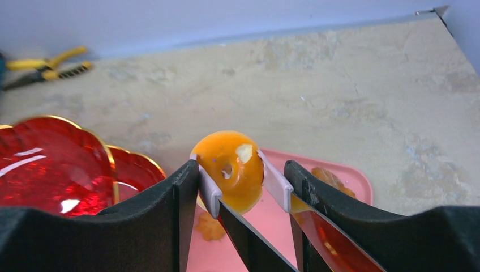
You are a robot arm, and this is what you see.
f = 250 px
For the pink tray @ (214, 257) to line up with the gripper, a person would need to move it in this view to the right.
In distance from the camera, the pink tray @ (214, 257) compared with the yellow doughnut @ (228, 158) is farther.
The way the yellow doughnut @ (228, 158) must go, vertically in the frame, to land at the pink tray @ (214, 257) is down.
